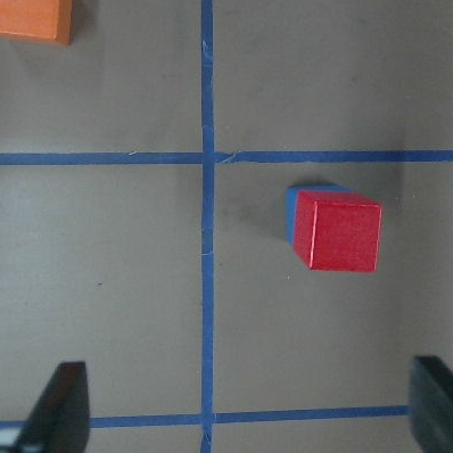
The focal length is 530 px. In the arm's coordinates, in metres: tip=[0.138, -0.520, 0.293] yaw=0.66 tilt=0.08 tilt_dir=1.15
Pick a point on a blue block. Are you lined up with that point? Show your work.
Blue block: pixel (290, 211)
Going straight down, the gripper lands at: (196, 222)
Error right in the picture: about 0.076 m
Error up in the picture: about 0.010 m
Picture right, in the arm's axes = (cos(yaw), sin(yaw)) = (cos(0.66), sin(0.66)) = (0.790, 0.613)
Picture up, in the arm's axes = (-sin(yaw), cos(yaw)) = (-0.613, 0.790)
Move = error right * picture right + error up * picture up = 0.076 * (0.790, 0.613) + 0.010 * (-0.613, 0.790) = (0.054, 0.054) m
New position = tip + move = (0.138, -0.520) + (0.054, 0.054) = (0.192, -0.466) m
Distance to move = sqrt(0.054^2 + 0.054^2) = 0.076 m
Lined up (within 0.02 m)? 0.076 >= 0.02, so no
